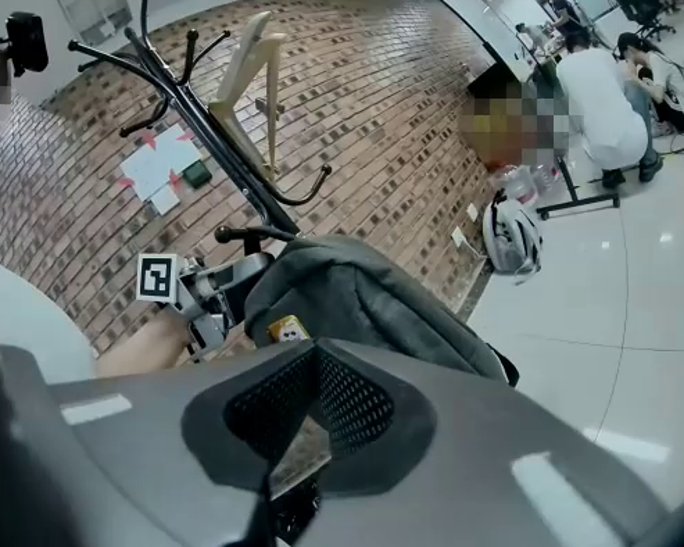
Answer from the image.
As seen in the photo, which lies farther from the camera: the bag at pixel (362, 290) or point (502, 331)? Answer in a sentence.
Point (502, 331) is the more distant one.
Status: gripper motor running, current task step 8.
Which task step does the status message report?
Step 8
Taking point (422, 314) as the reference, how far behind it is point (382, 47) in depth? [cm] Answer in a sentence.
My estimate is 70 centimetres.
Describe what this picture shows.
A fisheye view of an indoor room with a dark bag by a black coat stand against a brick-patterned wall, an arm with a marker-tagged device reaching towards it, and people at the far right on a shiny pale floor.
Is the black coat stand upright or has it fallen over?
Upright
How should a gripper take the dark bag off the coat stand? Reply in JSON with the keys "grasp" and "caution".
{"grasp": "Hold it by a strap or top loop and lift it clear of the hook before pulling it away", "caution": "Move slowly so the stand does not tip and nothing falls out of the bag"}
